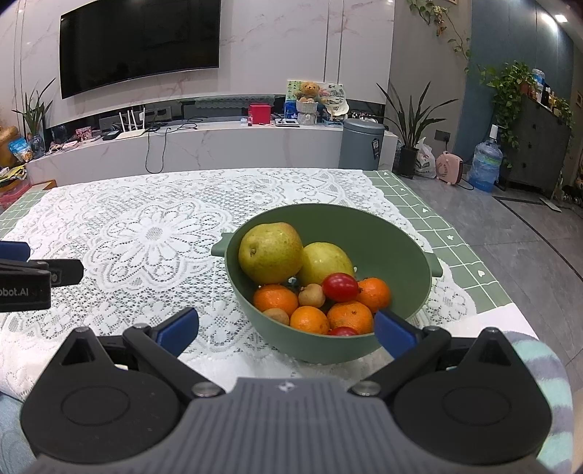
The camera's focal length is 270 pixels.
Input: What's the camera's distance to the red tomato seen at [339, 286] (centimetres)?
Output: 25.3 centimeters
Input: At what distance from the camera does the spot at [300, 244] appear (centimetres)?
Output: 26.2 centimeters
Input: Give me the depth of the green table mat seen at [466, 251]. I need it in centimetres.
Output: 40.3 centimeters
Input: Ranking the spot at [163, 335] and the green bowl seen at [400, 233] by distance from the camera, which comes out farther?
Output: The green bowl seen at [400, 233]
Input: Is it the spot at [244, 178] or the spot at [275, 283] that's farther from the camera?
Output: The spot at [244, 178]
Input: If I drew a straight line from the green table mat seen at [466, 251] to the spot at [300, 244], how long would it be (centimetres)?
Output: 33.1 centimeters
